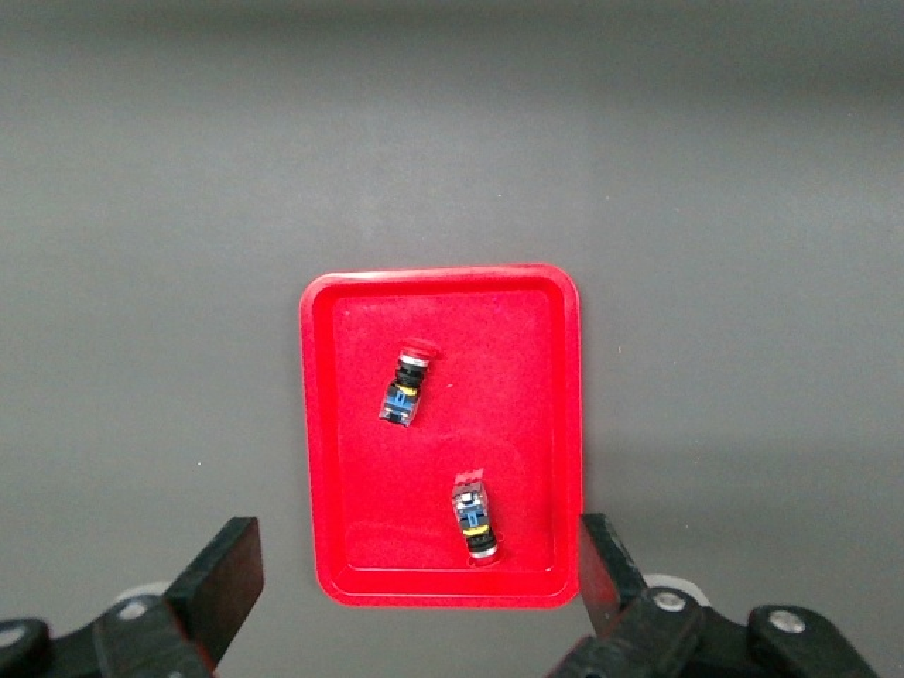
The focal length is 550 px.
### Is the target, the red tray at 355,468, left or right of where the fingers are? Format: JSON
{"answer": "left"}

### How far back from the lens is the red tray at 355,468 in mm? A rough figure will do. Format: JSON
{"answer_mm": 562}

